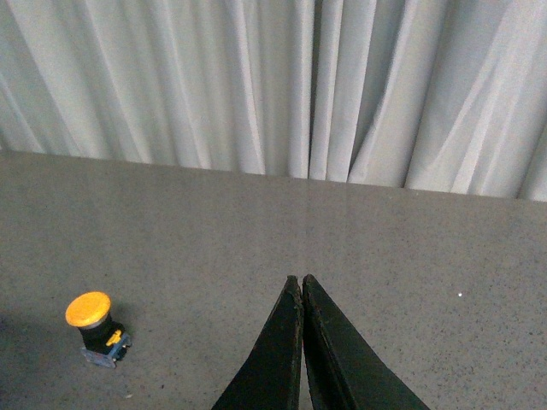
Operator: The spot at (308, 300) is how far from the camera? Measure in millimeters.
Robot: Around 85 mm.
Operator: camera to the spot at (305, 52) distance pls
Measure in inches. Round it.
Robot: Around 20 in.
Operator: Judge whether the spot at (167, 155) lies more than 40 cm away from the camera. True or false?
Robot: True.
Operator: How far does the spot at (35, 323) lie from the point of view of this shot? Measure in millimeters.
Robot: Around 378 mm.
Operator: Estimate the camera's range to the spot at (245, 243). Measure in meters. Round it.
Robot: Around 0.49 m.
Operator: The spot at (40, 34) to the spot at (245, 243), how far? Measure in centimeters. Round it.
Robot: Around 56 cm.
